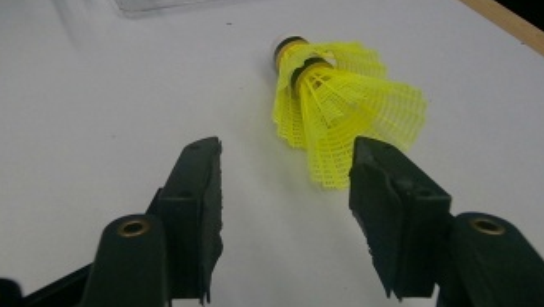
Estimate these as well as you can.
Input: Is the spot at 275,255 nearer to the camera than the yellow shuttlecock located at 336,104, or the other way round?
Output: Closer: the spot at 275,255
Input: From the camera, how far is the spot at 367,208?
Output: Close to 9.1 centimeters.
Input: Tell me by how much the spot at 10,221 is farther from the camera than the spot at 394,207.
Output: The spot at 10,221 sits 7.3 centimeters further back.
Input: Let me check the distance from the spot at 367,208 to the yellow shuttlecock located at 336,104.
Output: About 10.9 centimeters.
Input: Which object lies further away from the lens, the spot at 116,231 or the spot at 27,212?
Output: Probably the spot at 27,212.
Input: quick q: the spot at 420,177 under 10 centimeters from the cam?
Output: yes
